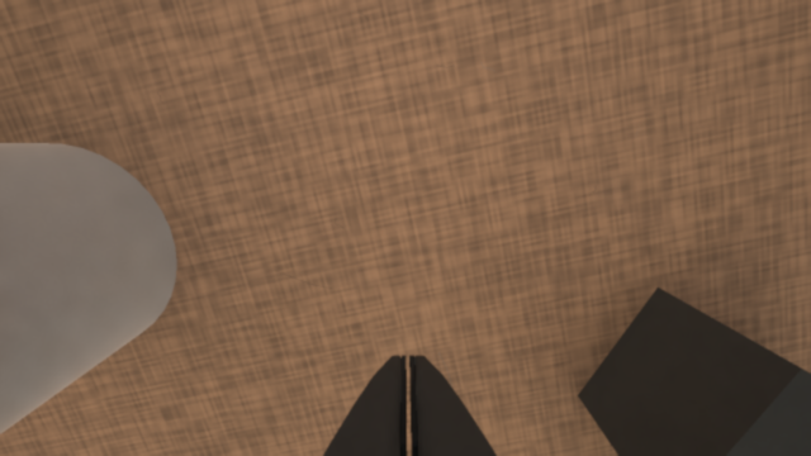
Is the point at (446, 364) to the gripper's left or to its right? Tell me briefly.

Right, judging by the image.

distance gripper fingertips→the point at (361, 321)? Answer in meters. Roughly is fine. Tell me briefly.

I'd put it at 0.03 metres.

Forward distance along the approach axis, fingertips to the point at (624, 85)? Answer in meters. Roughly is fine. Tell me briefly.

Around 0.03 metres forward.

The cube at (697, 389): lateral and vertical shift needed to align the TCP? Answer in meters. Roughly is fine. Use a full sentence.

0.07 metres to the right and 0.00 metres down should do it.

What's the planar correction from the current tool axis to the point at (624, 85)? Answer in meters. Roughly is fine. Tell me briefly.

Go 0.06 metres to the right and 0.07 metres up.

